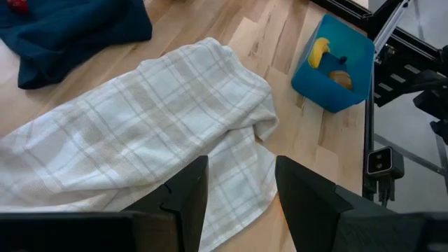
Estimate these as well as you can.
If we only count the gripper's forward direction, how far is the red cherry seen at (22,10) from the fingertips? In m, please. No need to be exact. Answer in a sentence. The approach-axis offset between the TCP and the red cherry seen at (22,10) is 0.27 m.
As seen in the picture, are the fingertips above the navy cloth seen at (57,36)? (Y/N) N.
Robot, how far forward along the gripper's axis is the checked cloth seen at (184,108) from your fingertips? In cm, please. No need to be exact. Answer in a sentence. Moving straight along its axis, the tool tip reaches the level of the checked cloth seen at (184,108) after 22 cm.
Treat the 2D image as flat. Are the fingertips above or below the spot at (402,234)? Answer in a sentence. The fingertips appear above the spot at (402,234) in the 2D image.
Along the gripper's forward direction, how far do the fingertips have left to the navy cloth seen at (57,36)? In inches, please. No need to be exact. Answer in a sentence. The along-axis distance from the fingertips to the navy cloth seen at (57,36) works out to 9 in.
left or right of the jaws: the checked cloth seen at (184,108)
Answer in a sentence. In the photo, the checked cloth seen at (184,108) is found to the left of the gripper.
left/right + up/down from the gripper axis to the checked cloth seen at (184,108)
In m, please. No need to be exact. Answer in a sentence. In the gripper frame, pointing the fingers straight at the checked cloth seen at (184,108) calls for a shift of 0.07 m to the left and 0.03 m down.
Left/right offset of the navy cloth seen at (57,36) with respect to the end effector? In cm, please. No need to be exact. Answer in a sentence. With respect to the gripper tips, the lateral displacement of the navy cloth seen at (57,36) is 23 cm to the left.
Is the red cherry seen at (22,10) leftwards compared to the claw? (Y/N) Y
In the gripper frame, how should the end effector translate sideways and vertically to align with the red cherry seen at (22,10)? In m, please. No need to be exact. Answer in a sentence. To line the gripper up with the red cherry seen at (22,10) in its own frame, it should move 0.31 m to the left and 0.10 m up.
